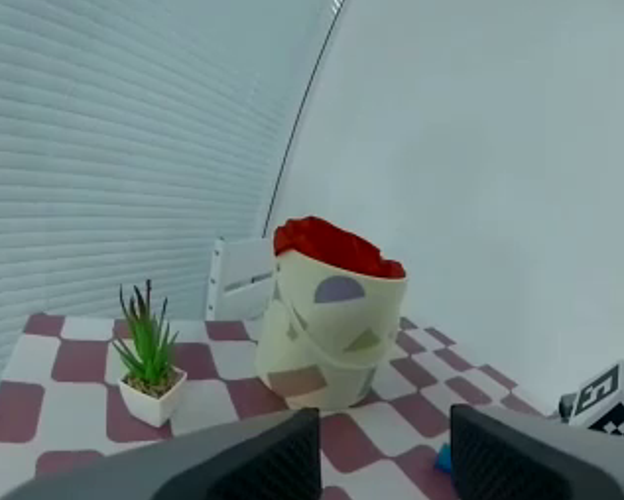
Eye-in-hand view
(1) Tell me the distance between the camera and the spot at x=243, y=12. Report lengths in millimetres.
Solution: Approx. 550 mm
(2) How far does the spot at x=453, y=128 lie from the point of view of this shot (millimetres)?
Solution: Approx. 855 mm
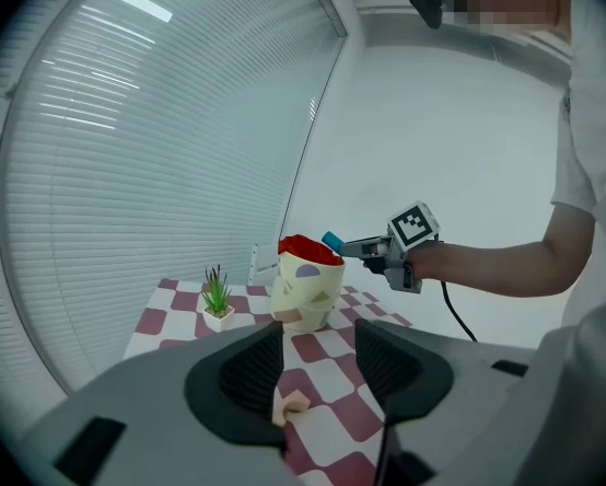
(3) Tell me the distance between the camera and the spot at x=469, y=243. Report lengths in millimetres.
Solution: Approx. 613 mm
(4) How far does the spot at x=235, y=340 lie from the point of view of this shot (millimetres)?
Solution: Approx. 70 mm
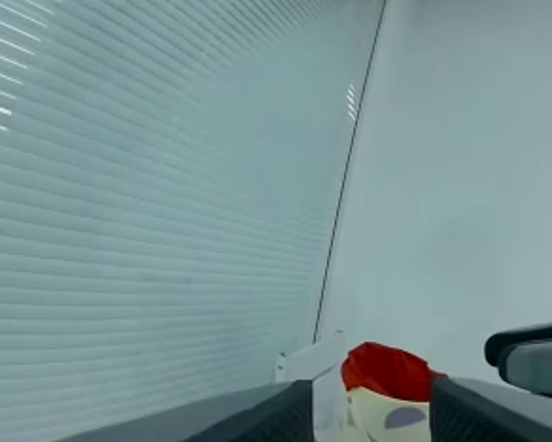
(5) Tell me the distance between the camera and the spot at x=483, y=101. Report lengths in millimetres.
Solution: Approx. 873 mm
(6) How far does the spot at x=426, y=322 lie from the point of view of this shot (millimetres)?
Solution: Approx. 890 mm
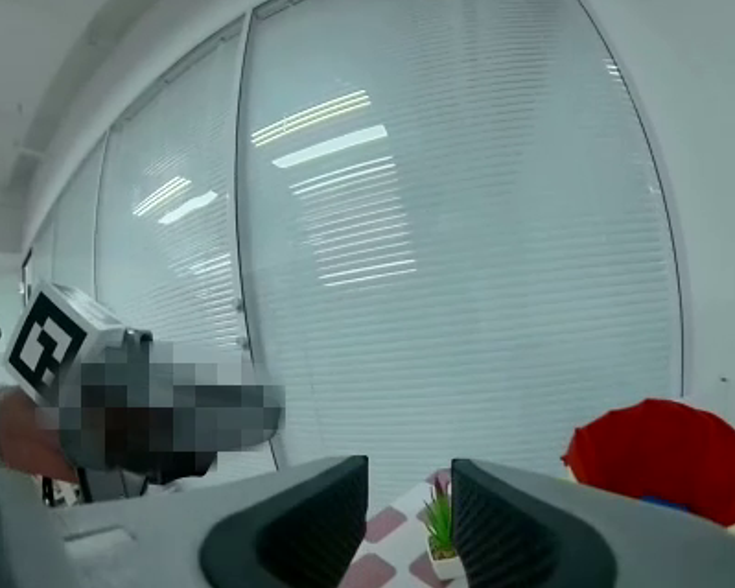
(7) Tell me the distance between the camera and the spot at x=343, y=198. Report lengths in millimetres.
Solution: Approx. 695 mm
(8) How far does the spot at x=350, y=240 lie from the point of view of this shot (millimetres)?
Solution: Approx. 683 mm
